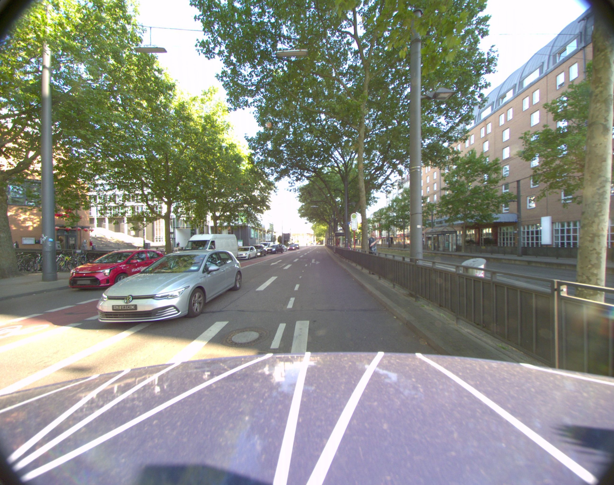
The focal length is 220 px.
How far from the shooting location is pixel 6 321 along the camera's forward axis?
5.24m

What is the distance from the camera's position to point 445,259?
774 inches

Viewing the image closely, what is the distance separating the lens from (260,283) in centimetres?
934

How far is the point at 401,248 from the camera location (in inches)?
1662

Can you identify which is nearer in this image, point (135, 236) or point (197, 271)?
point (197, 271)

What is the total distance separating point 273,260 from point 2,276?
16294 millimetres

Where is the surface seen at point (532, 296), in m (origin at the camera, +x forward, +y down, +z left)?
(2.20, 0.53, -2.29)

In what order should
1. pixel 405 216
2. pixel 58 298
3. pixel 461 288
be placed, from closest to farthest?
pixel 461 288, pixel 58 298, pixel 405 216

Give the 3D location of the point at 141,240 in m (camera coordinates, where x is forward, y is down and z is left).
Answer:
(59.01, -1.31, 45.57)

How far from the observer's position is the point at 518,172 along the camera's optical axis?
31195mm

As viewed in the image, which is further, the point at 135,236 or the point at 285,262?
the point at 135,236

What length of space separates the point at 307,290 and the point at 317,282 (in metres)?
1.56

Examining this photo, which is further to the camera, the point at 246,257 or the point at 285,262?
the point at 246,257

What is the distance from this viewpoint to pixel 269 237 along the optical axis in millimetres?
55617

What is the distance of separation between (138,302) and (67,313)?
374 cm

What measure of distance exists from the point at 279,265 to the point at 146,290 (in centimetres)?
1235

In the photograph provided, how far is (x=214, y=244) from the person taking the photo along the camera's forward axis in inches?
629

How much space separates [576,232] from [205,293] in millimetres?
38200

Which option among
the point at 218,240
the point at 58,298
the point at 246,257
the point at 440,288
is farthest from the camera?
the point at 246,257

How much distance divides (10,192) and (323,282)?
1534 cm

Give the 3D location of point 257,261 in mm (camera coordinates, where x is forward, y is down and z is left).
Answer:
(21209, 1630, 4952)

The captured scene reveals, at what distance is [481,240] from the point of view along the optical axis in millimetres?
38455

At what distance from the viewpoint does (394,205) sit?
155 ft
